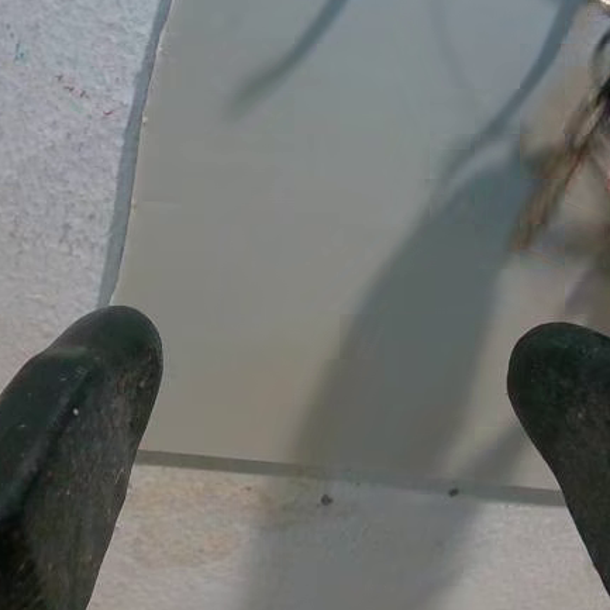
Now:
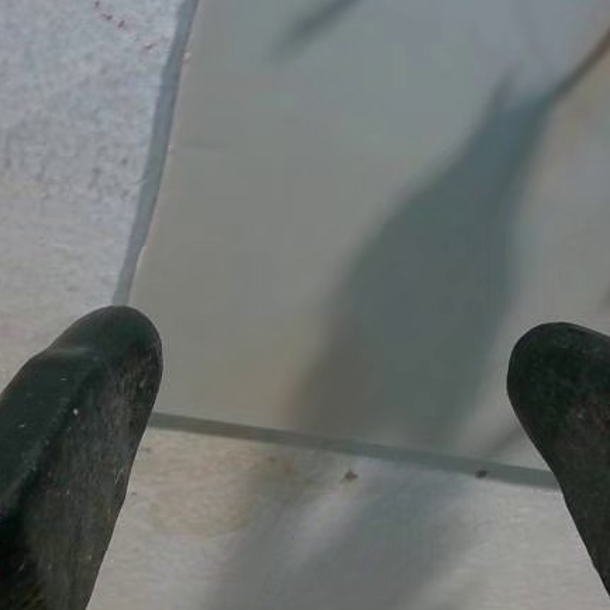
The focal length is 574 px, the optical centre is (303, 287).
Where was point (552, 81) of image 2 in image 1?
[485, 124]
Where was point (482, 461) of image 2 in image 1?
[457, 480]
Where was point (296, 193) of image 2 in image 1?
[254, 238]
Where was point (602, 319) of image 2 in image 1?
hidden
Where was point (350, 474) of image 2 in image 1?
[325, 498]
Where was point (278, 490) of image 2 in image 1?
[256, 519]
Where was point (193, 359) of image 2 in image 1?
[166, 397]
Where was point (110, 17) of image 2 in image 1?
[72, 89]
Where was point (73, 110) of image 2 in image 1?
[42, 172]
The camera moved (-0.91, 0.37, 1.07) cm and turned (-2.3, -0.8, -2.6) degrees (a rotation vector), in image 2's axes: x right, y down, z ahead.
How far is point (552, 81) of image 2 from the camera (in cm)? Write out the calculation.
Same point in image 1: (485, 124)
Lens distortion: small
With the camera's turn undone = (485, 124) rotated by (2.3, 0.8, 2.6) degrees = (504, 107)
Shift in x = 504 - 552 = -48 px
Pixels from centre = 504 - 303 = 201 px
Depth = (focal length × move right - pixels from centre × move ahead) / shift = (574 × (-0.91) - 201 × 1.07) / (-48) = (-522.34 - 215.07) / (-48) = -737.41 / (-48) = 15.4 cm
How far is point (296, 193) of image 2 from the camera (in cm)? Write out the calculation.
Same point in image 1: (254, 238)
Lens distortion: small
With the camera's turn undone = (254, 238) rotated by (2.3, 0.8, 2.6) degrees = (265, 213)
Shift in x = 265 - 296 = -31 px
Pixels from centre = 265 - 303 = -38 px
Depth = (focal length × move right - pixels from centre × move ahead) / shift = (574 × (-0.91) - (-38) × 1.07) / (-31) = (-522.34 - (-40.66)) / (-31) = -481.68 / (-31) = 15.5 cm
